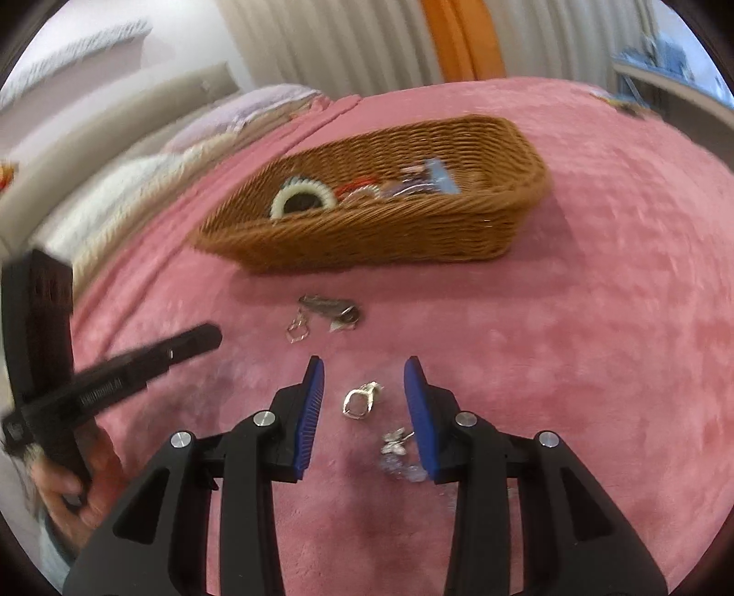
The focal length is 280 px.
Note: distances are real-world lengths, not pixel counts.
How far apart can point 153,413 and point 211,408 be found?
75 millimetres

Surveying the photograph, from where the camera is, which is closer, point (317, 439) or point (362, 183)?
point (317, 439)

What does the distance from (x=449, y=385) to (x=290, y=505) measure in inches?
3.83

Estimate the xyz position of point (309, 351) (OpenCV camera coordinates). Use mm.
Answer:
(-34, 33, 169)

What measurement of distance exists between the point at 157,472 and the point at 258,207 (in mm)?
293

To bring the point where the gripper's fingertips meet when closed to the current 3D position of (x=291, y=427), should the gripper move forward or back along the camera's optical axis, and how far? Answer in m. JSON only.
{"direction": "back", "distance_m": 0.052}

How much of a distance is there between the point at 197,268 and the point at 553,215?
389mm

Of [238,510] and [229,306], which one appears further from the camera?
[229,306]

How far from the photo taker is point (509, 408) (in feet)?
0.355

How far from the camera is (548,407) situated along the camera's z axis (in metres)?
0.101

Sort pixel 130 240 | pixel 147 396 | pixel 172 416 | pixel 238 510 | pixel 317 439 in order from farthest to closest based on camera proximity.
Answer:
pixel 130 240
pixel 147 396
pixel 172 416
pixel 317 439
pixel 238 510

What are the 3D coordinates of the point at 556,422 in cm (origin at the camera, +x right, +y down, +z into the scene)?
(8.3, 5.5, 9.4)

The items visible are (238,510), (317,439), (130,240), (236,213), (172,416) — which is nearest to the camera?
(238,510)

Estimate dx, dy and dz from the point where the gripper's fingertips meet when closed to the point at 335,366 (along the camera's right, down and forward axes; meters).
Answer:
(-0.018, 0.002, 0.026)

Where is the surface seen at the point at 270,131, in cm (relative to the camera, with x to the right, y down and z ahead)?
(-35.2, -61.6, 87.7)

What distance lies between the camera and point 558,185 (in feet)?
0.681

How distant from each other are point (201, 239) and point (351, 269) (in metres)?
0.133

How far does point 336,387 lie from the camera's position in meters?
0.146

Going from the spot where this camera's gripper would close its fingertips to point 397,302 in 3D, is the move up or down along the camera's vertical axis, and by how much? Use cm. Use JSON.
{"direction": "up", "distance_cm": 3.4}

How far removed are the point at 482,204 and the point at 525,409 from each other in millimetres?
97

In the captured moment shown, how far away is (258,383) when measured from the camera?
163mm

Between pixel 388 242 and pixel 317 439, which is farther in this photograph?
pixel 388 242

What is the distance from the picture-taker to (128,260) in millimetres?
424

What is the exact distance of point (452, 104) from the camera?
553 millimetres

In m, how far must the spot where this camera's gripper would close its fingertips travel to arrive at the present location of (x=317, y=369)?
0.030

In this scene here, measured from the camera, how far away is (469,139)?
24.0cm

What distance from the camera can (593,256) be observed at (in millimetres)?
144
